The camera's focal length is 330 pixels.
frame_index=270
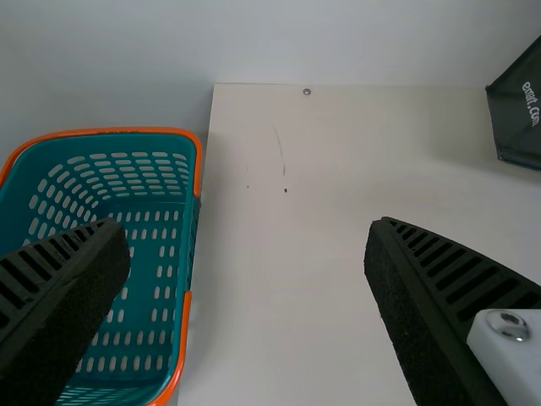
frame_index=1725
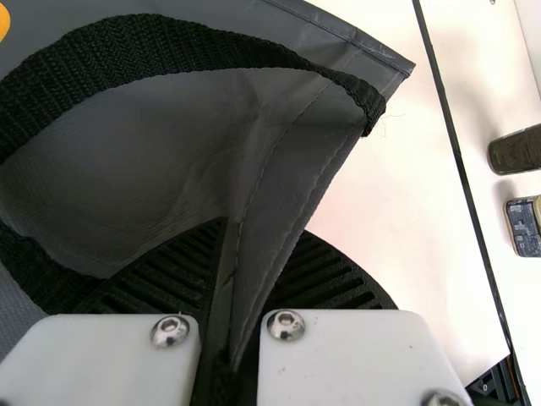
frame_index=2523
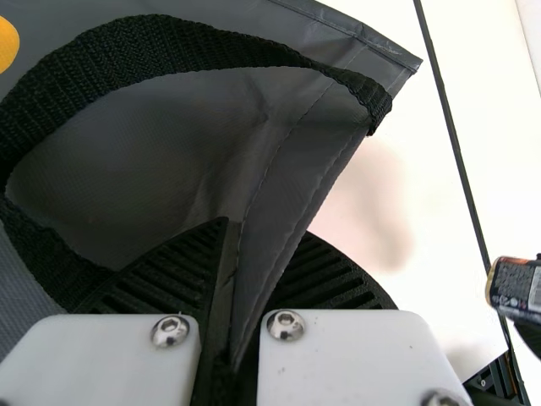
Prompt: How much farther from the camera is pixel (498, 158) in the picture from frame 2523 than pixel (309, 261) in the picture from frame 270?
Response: 8.4 cm.

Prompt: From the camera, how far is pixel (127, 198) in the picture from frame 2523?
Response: About 18.4 cm.

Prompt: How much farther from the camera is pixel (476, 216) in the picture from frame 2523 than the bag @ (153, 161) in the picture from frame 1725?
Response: 28.9 cm.

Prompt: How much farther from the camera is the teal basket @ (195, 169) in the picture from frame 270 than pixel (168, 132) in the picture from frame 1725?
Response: 23.6 cm.

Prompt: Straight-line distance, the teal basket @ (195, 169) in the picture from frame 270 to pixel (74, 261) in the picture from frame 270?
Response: About 36.3 cm.

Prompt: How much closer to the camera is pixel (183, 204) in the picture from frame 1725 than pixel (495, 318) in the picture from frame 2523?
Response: 27.4 cm.

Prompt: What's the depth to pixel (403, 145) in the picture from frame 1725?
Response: About 43.7 cm.

